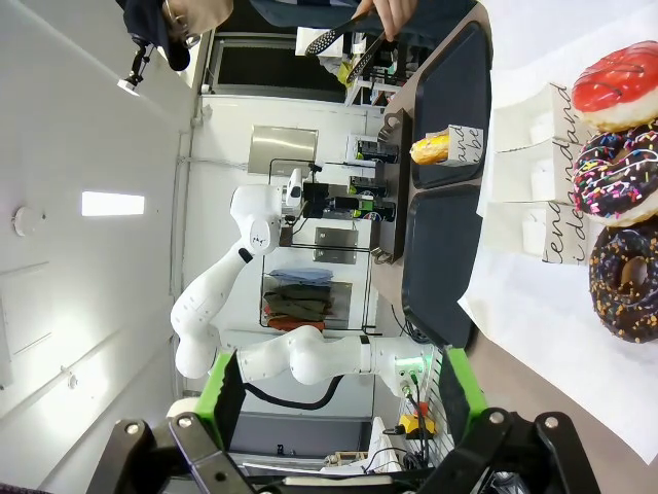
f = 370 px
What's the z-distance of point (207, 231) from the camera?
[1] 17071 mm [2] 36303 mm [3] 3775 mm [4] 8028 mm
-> 3
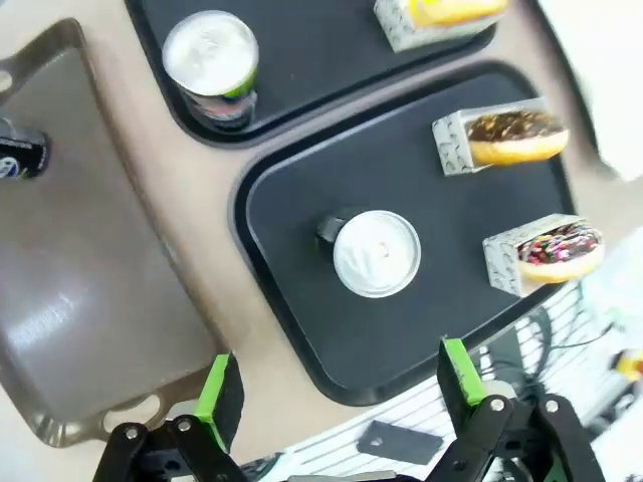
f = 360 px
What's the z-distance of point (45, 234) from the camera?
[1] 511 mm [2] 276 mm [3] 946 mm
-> 2
